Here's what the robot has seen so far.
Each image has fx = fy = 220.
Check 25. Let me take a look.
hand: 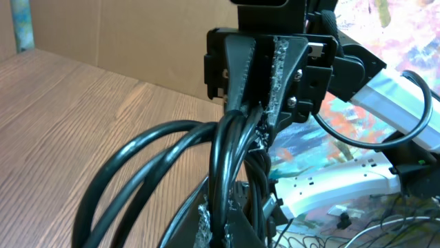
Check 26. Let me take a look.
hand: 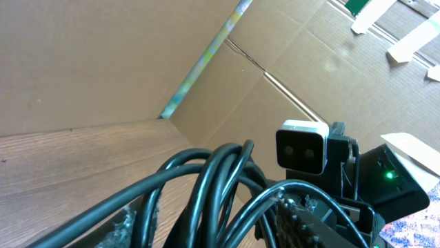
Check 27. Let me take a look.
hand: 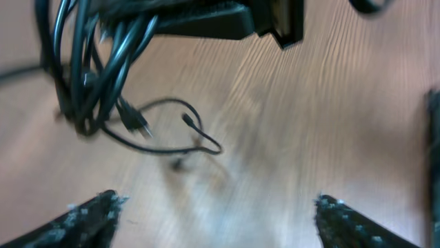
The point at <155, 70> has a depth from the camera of 0.500 meters.
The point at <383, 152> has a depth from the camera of 0.389 meters.
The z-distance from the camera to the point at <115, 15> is 0.101 meters.
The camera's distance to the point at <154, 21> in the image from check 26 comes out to 0.594 meters.
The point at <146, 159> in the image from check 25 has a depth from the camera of 0.599 meters.
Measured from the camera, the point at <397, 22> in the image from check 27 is 0.532 meters away.
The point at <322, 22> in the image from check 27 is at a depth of 0.546 meters.
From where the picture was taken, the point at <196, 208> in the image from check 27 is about 0.361 meters away.
